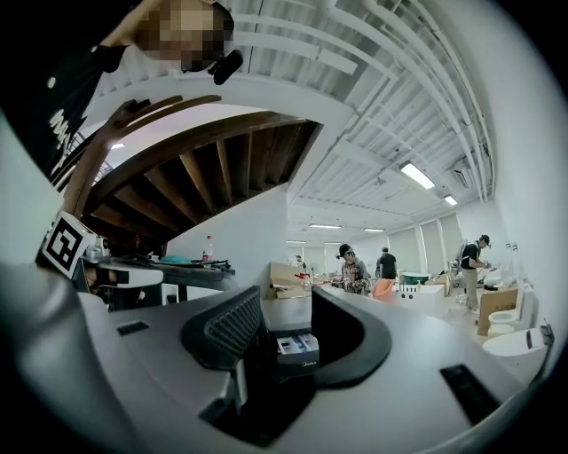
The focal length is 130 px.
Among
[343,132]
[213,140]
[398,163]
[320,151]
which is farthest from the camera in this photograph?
[398,163]

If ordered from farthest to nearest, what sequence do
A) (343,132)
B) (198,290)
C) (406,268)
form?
(406,268)
(343,132)
(198,290)

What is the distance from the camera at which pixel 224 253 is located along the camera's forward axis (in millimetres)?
1723

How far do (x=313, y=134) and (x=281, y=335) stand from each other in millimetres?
1751

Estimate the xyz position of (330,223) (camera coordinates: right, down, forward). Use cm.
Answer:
(153.6, 3.9, 455.4)

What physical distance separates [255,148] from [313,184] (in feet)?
5.169

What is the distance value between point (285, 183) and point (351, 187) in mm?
1443

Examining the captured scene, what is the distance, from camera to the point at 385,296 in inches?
100.90

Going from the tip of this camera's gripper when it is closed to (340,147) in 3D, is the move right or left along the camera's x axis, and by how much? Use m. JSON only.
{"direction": "right", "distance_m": 0.669}

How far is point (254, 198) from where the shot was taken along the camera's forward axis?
204.2 centimetres

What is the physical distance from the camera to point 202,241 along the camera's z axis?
64.84 inches

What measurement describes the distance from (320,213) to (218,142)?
11.367 feet

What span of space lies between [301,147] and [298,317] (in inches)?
70.51

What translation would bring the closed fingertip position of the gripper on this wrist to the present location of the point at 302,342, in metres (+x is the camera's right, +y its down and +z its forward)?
(0.068, 0.434, 0.322)

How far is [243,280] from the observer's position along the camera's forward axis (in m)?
1.719

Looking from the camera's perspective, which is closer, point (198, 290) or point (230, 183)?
point (198, 290)

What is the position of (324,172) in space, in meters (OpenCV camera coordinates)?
(0.649, -0.877, 2.185)

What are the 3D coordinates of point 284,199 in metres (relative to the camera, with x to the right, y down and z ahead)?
(-0.045, -0.412, 2.272)

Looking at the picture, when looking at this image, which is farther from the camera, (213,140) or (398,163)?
(398,163)

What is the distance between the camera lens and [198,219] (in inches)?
65.14

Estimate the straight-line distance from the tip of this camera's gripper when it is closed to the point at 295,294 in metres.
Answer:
1.262

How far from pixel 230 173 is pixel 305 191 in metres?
1.750

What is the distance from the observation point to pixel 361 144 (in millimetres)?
1539

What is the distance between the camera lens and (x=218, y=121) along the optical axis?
773 millimetres

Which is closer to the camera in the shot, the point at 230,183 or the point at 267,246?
the point at 230,183

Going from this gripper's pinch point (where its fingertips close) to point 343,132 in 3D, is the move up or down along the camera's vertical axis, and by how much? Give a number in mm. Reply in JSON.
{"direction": "up", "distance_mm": 988}

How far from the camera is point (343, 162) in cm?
192.6
